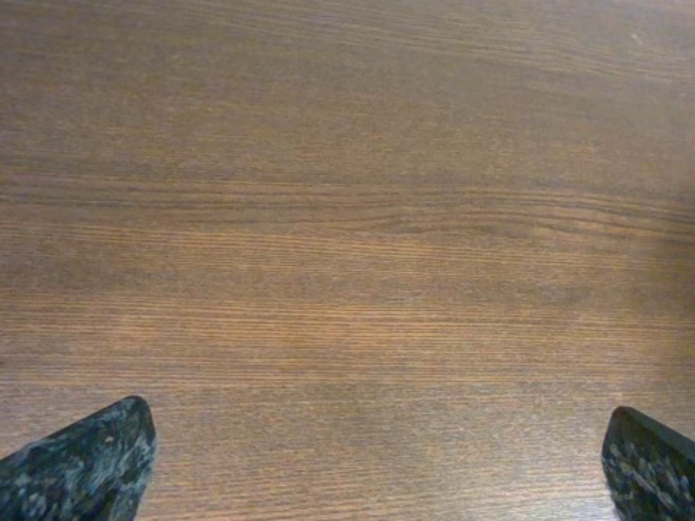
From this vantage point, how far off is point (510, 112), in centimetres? ~37.6 centimetres
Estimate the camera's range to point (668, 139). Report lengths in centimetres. ~38.7 centimetres
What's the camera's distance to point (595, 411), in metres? ~0.283 metres
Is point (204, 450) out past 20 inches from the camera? No
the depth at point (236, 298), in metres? ~0.287 metres
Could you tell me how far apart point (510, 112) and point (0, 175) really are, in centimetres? ~35.8 centimetres
